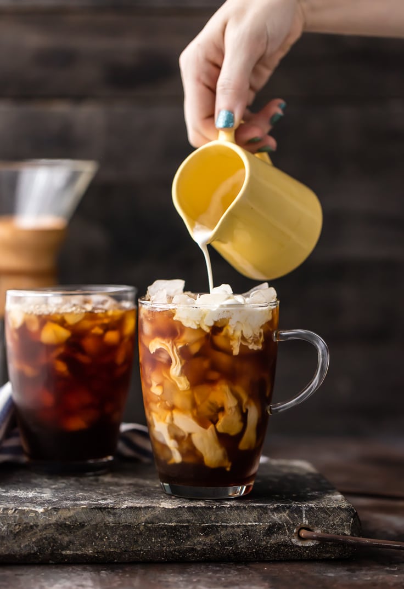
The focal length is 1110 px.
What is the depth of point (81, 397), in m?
0.707
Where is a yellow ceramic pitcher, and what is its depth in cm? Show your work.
Pixel: (247, 208)
Endpoints: (185, 159), (307, 256)
Span in pixels = √((307 − 185)² + (256 − 159)²) = 156 px
Real span ≈ 9.8 cm
Distance = focal length × real span / span in pixels = 1110 × 9.8 / 156 = 69.7 cm
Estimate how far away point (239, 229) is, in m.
0.677
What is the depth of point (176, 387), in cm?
64.8
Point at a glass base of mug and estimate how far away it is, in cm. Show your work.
Pixel: (206, 491)
Endpoints: (163, 491), (250, 491)
Span in pixels = 250 − 163 = 87 px
Real span ≈ 5.1 cm
Distance = focal length × real span / span in pixels = 1110 × 5.1 / 87 = 65.1 cm
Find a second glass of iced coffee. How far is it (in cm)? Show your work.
Pixel: (212, 384)
Endpoints: (206, 497), (219, 287)
Span in pixels = √((219 − 206)² + (497 − 287)²) = 210 px
Real span ≈ 12.3 cm
Distance = focal length × real span / span in pixels = 1110 × 12.3 / 210 = 65.0 cm
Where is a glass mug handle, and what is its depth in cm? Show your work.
Pixel: (318, 369)
Endpoints: (295, 406), (310, 331)
Span in pixels = √((310 − 295)² + (406 − 331)²) = 76 px
Real span ≈ 4.6 cm
Distance = focal length × real span / span in pixels = 1110 × 4.6 / 76 = 67.2 cm
